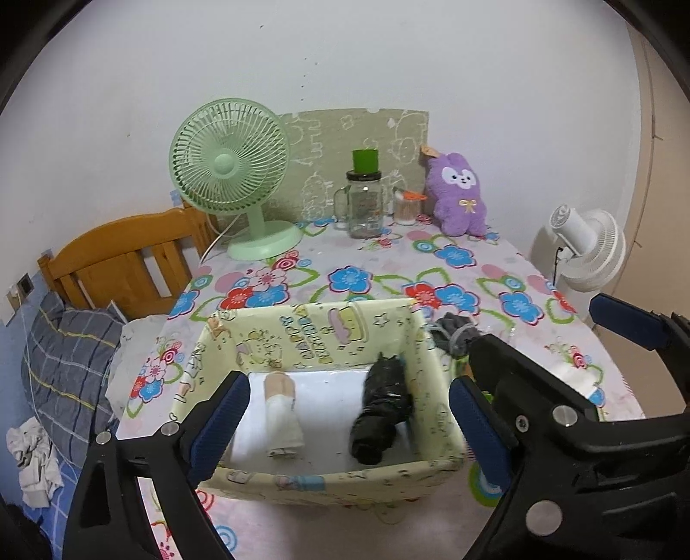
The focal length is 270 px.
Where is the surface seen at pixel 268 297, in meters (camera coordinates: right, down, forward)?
(-0.126, -0.006, 0.412)

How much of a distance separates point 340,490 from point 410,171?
26.37 inches

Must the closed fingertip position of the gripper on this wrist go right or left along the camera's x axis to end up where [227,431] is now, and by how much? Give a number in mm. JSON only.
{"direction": "left", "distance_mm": 45}

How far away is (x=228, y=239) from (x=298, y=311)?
1.566ft

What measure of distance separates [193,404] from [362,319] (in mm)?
162

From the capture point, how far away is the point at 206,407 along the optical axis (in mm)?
80

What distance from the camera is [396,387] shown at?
0.220 metres

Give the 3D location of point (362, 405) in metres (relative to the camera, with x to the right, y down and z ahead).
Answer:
(0.014, 0.096, 0.232)

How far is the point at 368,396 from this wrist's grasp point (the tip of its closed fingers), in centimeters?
11.1

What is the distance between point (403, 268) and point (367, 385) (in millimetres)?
268

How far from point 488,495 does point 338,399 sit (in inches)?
7.08

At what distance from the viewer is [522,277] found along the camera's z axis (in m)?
0.422

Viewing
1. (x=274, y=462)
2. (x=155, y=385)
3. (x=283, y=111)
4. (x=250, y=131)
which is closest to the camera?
(x=274, y=462)

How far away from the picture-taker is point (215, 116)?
0.304m

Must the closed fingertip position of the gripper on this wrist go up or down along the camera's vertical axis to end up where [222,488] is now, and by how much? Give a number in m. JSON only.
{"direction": "down", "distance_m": 0.087}

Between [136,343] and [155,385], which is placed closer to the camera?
[155,385]

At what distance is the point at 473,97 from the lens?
472 millimetres

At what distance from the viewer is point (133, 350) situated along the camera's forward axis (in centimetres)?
42.3

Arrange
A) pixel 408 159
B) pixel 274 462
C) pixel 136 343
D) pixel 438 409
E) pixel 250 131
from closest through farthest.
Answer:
pixel 438 409
pixel 274 462
pixel 250 131
pixel 136 343
pixel 408 159

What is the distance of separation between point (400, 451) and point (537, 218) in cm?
87.3

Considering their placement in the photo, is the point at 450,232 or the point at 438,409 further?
the point at 450,232

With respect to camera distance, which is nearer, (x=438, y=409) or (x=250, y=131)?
(x=438, y=409)

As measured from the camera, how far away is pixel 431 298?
38.8 centimetres

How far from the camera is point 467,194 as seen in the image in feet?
1.722

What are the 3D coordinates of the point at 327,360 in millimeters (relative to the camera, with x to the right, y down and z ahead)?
(-20, 61, 265)

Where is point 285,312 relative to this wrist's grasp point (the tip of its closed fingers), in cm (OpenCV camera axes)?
(-5.5, -2.5, 10.2)

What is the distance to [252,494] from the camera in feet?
0.434
